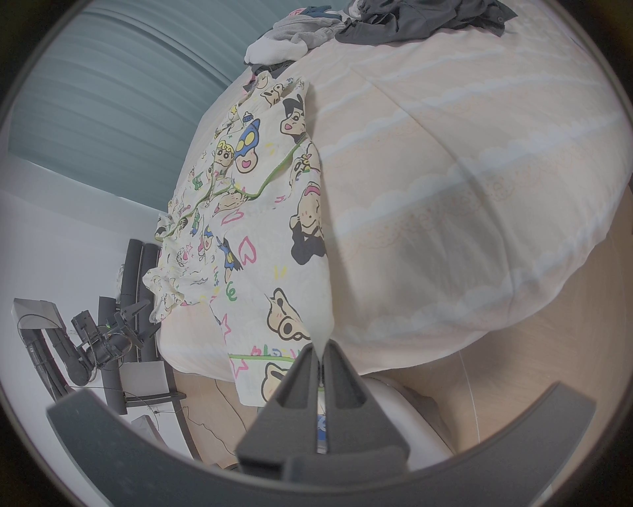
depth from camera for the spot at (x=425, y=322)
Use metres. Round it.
approximately 0.09 m
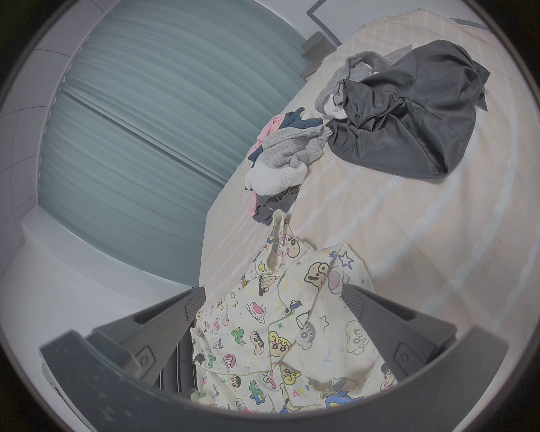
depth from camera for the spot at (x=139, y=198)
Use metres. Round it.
approximately 1.18 m
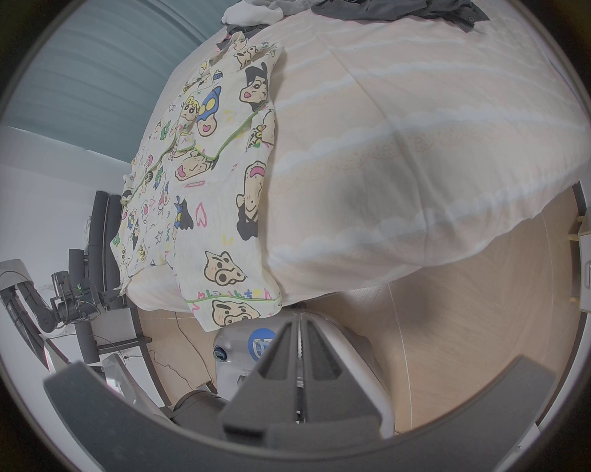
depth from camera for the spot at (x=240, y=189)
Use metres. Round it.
approximately 0.13 m
